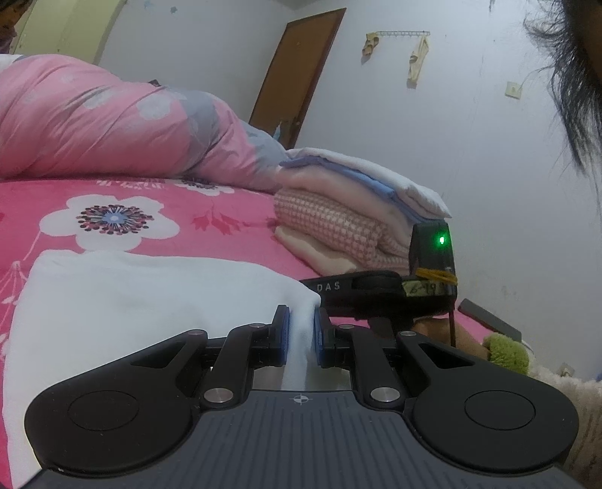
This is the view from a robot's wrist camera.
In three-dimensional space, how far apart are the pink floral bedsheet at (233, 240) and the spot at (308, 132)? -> 168.7 centimeters
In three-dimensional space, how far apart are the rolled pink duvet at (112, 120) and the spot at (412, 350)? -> 65.6 centimeters
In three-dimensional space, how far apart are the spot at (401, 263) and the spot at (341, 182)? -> 17.4 centimeters
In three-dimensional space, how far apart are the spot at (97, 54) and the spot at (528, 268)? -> 282.5 centimeters
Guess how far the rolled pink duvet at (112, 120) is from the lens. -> 45.9 centimeters
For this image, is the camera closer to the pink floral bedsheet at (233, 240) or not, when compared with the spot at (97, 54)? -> yes
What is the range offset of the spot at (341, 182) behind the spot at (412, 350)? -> 35.8 centimeters
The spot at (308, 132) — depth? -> 193.7 centimeters
